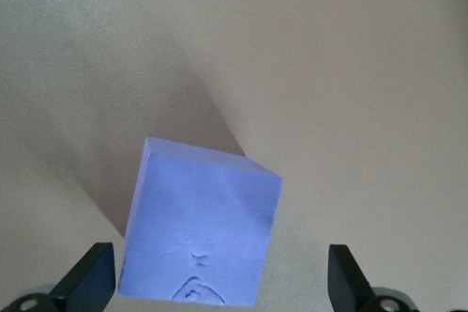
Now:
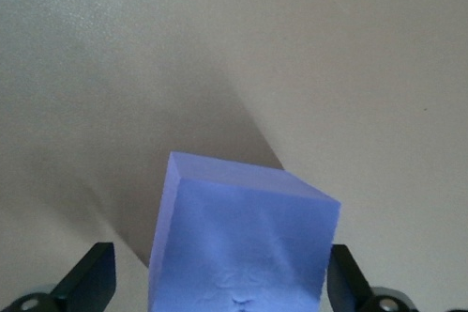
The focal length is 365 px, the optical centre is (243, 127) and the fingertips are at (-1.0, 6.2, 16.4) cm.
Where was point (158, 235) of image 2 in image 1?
[133, 205]
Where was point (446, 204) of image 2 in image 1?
[388, 191]
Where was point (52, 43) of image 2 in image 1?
[46, 40]
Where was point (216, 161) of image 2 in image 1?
[185, 145]
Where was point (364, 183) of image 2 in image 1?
[315, 170]
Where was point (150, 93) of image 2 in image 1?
[130, 85]
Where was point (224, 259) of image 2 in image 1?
[185, 220]
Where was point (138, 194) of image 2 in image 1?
[117, 172]
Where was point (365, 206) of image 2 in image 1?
[316, 190]
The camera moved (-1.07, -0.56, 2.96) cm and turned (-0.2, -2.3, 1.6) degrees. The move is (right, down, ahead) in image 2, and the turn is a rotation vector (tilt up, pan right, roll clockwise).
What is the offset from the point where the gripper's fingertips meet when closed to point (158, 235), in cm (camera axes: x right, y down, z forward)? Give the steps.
Match in image 1: (133, 205)
Lens distortion: small
With the camera's turn undone = (133, 205) rotated by (0.2, 2.3, -1.6) degrees = (151, 206)
Parallax in y = 206 − 235 = -29 px
Pixels from centre = 206 − 127 = 79 px
Depth = (focal length × move down − pixels from centre × move ahead) ÷ parallax = (365 × (-0.56) − 79 × 2.96) ÷ (-29) = (-204.4 − 233.84) ÷ (-29) = -438.24 ÷ (-29) = 15.1 cm
Right of the camera = (x − centre x) × depth ÷ focal length = (158 − 243) × 15.1 ÷ 365 = -3.5 cm
Down from the camera = (y − centre y) × depth ÷ focal length = (235 − 127) × 15.1 ÷ 365 = 4.5 cm
From the fingertips = (right, down, depth) − fingertips = (-3.5, 4.5, 15.1) − (-1.0, 6.2, 16.4) = (-2.5, -1.7, -1.3) cm
Between the fingers? no
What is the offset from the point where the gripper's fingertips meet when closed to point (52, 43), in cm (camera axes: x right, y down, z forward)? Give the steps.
Match in image 1: (46, 40)
Lens distortion: small, but the parallax is too slight for a reliable depth
Depth by eye ≈ 16.0 cm
Right of the camera = (x − centre x) × depth ÷ focal length = (52 − 243) × 16.0 ÷ 365 = -8.4 cm
Down from the camera = (y − centre y) × depth ÷ focal length = (43 − 127) × 16.0 ÷ 365 = -3.7 cm
From the fingertips = (right, down, depth) − fingertips = (-8.4, -3.7, 16.0) − (-1.0, 6.2, 16.4) = (-7.4, -9.9, -0.4) cm
Between the fingers? no
